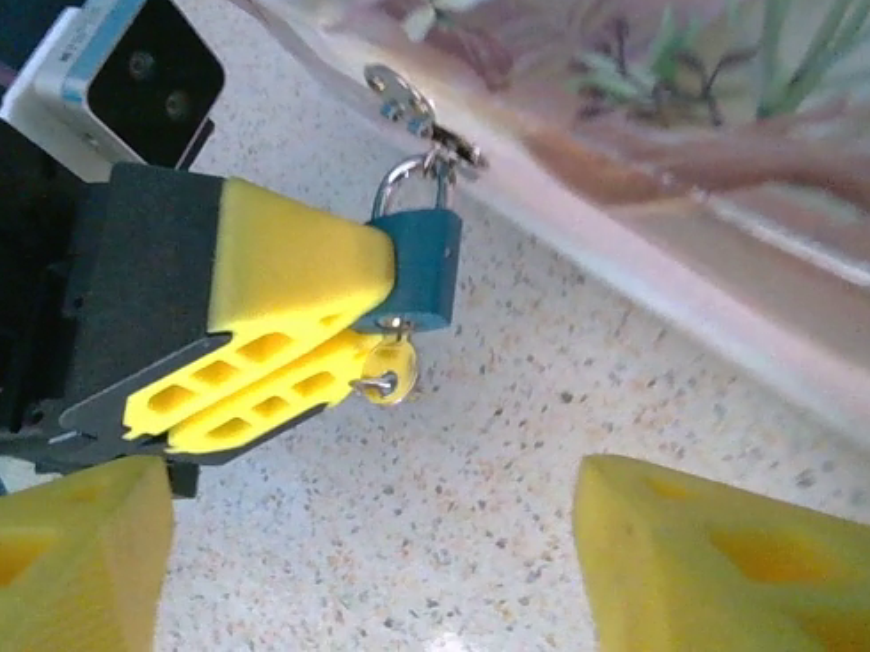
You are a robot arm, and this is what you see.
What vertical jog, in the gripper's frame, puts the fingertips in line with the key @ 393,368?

23 millimeters down

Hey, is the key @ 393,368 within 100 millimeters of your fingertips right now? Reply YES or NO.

YES

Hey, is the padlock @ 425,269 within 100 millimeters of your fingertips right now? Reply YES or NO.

YES

